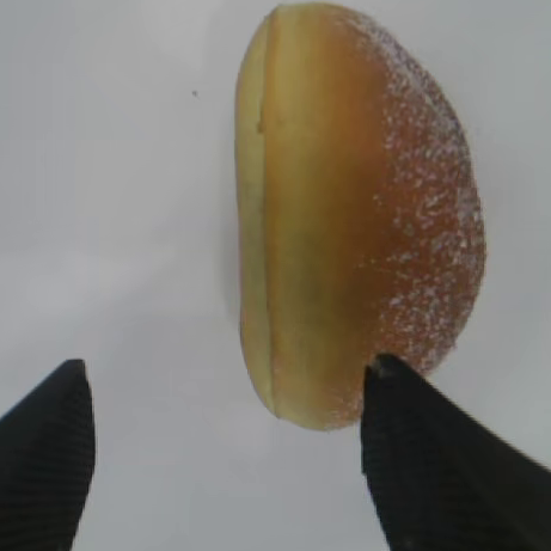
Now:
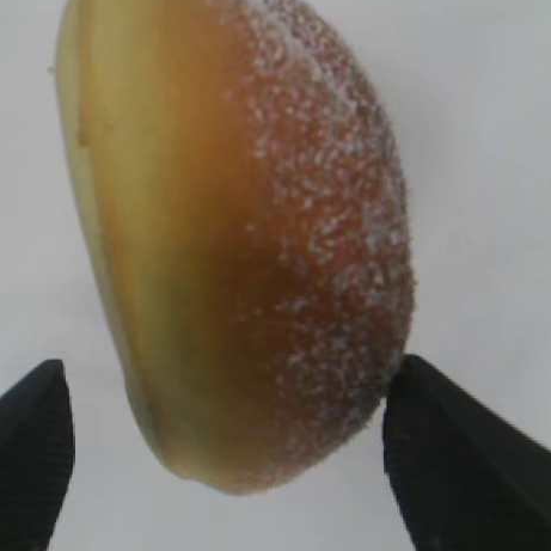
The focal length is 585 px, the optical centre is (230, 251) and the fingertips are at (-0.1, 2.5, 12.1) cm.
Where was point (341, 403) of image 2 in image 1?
[424, 342]
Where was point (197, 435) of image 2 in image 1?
[307, 366]
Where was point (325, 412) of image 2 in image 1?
[411, 349]
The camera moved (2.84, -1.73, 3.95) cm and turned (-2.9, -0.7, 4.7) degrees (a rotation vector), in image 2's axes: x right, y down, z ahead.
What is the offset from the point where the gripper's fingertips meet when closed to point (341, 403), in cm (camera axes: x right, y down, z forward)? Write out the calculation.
Match in image 1: (424, 342)
Lens distortion: small
Corrected for the turn = (424, 342) rotated by (2.9, 0.7, -4.7) degrees = (436, 296)
Disparity in y = 296 - 403 = -107 px
Pixels from centre = 296 - 251 = 45 px
Depth = (focal length · move down - pixels from centre · move ahead) / disparity = (585 · (-1.73) - 45 · 3.95) / (-107) = (-1012.05 - 177.75) / (-107) = -1189.8 / (-107) = 11.1 cm
Right of the camera = (x - centre x) · depth / focal length = (341 - 230) · 11.1 / 585 = 2.1 cm
Down from the camera = (y - centre y) · depth / focal length = (403 - 251) · 11.1 / 585 = 2.9 cm
Offset = (right, down, depth) - fingertips = (2.1, 2.9, 11.1) - (-0.1, 2.5, 12.1) = (2.2, 0.4, -1.0) cm
Would closing now pinch that exact spot? maybe
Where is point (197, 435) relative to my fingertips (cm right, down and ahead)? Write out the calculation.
Match in image 1: (307, 366)
Lens distortion: small
Corrected for the turn = (307, 366) rotated by (2.9, 0.7, -4.7) degrees = (322, 329)
Disparity in x = 322 - 197 = 125 px
Pixels from centre = 322 - 230 = 92 px
Depth = (focal length · move right - pixels from centre · move ahead) / disparity = (585 · 2.84 - 92 · 3.95) / 125 = (1661.4 - 363.4) / 125 = 1298 / 125 = 10.4 cm
Right of the camera = (x - centre x) · depth / focal length = (197 - 230) · 10.4 / 585 = -0.6 cm
Down from the camera = (y - centre y) · depth / focal length = (435 - 251) · 10.4 / 585 = 3.3 cm
Offset = (right, down, depth) - fingertips = (-0.6, 3.3, 10.4) - (-0.1, 2.5, 12.1) = (-0.5, 0.8, -1.7) cm
Would closing now pinch that exact spot? yes
